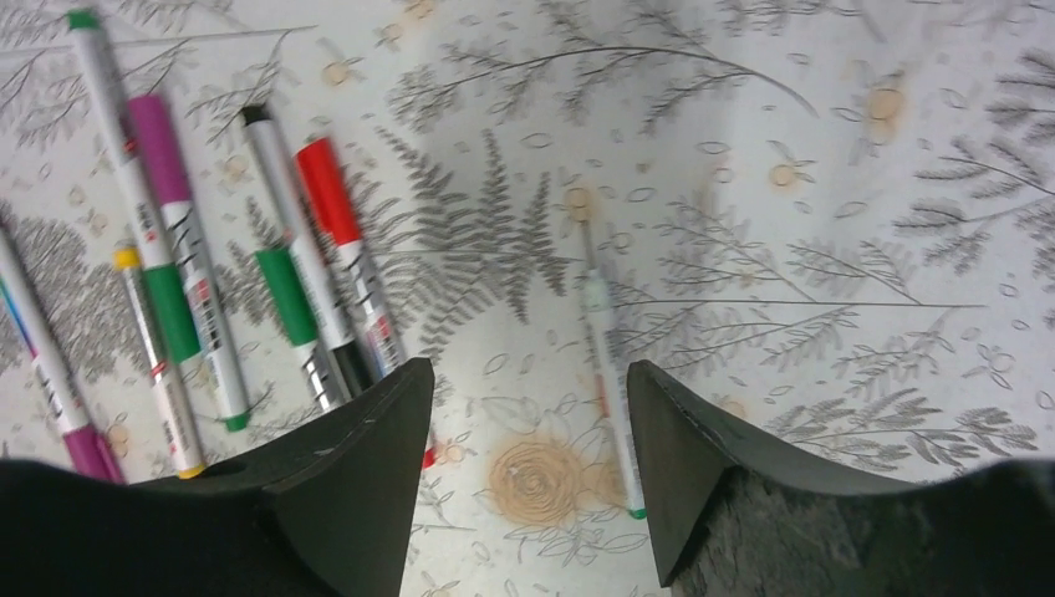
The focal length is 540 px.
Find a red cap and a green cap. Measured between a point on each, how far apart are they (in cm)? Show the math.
Red cap: pixel (316, 161), depth ~ 20.6 cm
Green cap: pixel (273, 258), depth ~ 21.6 cm
Gap across the image ~ 4.2 cm
Depth gap = 21.6 - 20.6 = 1.0 cm
Straight-line distance = sqrt(gap across the image**2 + depth gap**2) = sqrt(4.2**2 + 1.0**2) = 4.3 cm
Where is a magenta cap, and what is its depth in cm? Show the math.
Pixel: (152, 123)
Edge pixels: (144, 94), (172, 201)
Size in pixels = sqrt((172 - 144)**2 + (201 - 94)**2) = 111 px
Real size ~ 4.2 cm
Distance = focal length * real size / size in pixels = 540 * 4.2 / 111 = 20.4 cm
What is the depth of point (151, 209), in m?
0.218
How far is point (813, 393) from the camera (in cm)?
22.0
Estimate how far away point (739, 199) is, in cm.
20.7
